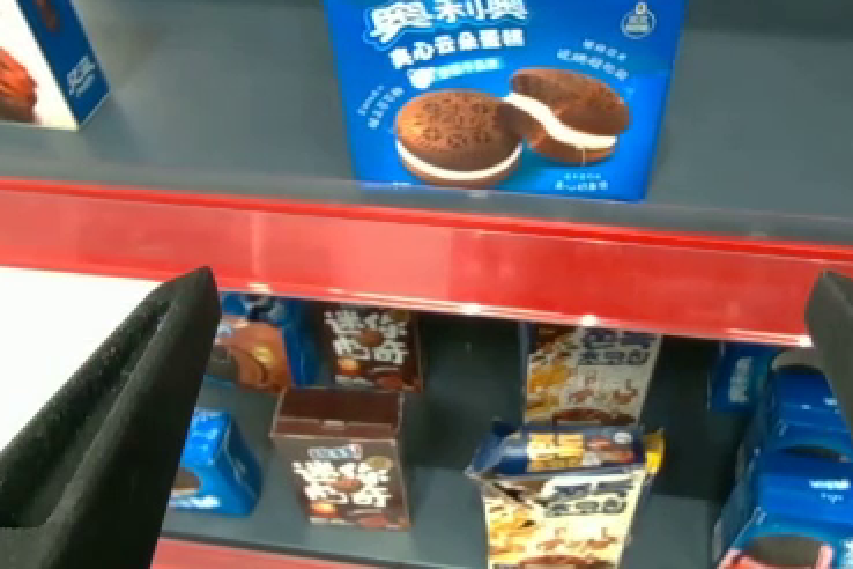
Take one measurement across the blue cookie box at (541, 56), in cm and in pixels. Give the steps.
Real size ≈ 10.4 cm
Opposite edges: (334, 56), (676, 56)
Apparent size = 676 - 334 = 342 px
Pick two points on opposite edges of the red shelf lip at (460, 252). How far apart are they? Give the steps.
Real size ≈ 3.5 cm
Opposite edges: (456, 309), (464, 215)
Apparent size = √((464 - 456)² + (309 - 215)²) = 94 px
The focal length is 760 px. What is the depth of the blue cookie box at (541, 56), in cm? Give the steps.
Distance from the camera = focal length × real size / apparent size = 760 × 10.4 / 342 = 23.1 cm
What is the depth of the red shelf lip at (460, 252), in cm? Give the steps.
Distance from the camera = focal length × real size / apparent size = 760 × 3.5 / 94 = 28.3 cm
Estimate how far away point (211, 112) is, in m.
0.318
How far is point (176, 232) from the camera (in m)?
0.290
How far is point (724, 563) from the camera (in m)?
0.555
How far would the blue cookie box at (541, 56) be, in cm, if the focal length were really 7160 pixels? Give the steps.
Distance from the camera = focal length × real size / apparent size = 7160 × 10.4 / 342 = 217.7 cm
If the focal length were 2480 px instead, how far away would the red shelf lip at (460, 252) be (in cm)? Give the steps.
Distance from the camera = focal length × real size / apparent size = 2480 × 3.5 / 94 = 92.3 cm
